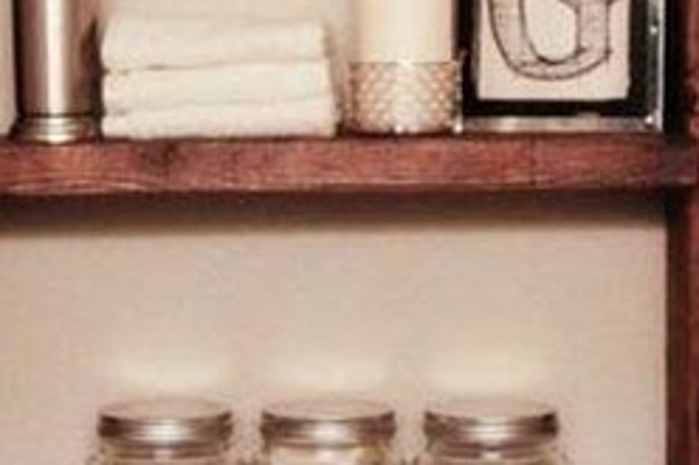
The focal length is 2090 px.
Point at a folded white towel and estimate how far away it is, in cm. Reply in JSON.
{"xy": [224, 119], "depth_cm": 139.4}
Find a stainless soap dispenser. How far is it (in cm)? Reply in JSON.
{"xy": [54, 23], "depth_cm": 141.6}
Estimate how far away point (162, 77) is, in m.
1.397
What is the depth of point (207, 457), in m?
1.431
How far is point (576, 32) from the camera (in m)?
1.429
